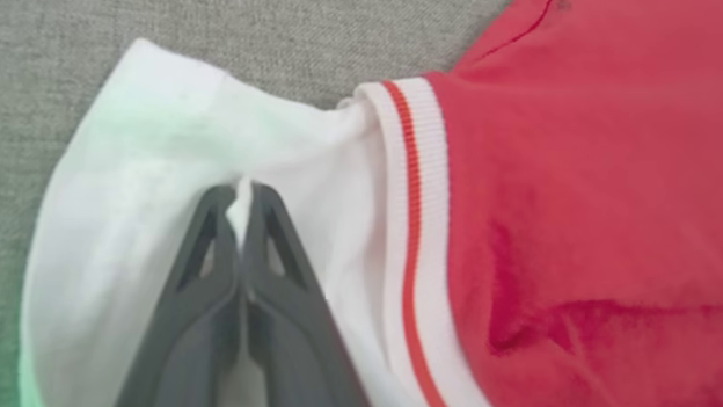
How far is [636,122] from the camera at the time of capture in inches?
6.59

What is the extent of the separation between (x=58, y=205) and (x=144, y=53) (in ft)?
0.12

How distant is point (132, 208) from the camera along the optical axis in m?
0.09

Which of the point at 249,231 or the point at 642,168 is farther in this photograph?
the point at 642,168

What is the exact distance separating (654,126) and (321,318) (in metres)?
0.13

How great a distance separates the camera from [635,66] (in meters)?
0.18

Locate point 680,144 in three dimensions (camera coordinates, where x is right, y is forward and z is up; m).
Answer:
(0.086, 0.172, 0.017)

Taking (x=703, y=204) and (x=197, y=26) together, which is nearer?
(x=197, y=26)

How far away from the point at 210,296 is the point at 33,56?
0.203 feet

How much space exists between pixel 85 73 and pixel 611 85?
14.2 centimetres

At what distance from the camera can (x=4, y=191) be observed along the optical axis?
3.42 inches

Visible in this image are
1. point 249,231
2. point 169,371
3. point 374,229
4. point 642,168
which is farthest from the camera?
point 642,168

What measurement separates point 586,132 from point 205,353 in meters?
0.12

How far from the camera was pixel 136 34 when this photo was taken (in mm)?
109

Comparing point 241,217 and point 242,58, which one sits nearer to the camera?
point 241,217

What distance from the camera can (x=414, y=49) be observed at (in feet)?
0.48

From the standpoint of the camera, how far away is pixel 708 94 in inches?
7.37

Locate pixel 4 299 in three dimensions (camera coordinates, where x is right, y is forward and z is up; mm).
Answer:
(-56, 82, -16)

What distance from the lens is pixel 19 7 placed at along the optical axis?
9.8 centimetres

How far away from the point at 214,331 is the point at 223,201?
26 mm

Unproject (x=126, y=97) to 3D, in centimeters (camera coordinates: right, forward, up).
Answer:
(-4.4, 10.0, 2.0)

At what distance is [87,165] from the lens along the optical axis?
94 millimetres

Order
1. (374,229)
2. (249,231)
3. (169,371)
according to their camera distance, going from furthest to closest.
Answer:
(374,229) → (249,231) → (169,371)
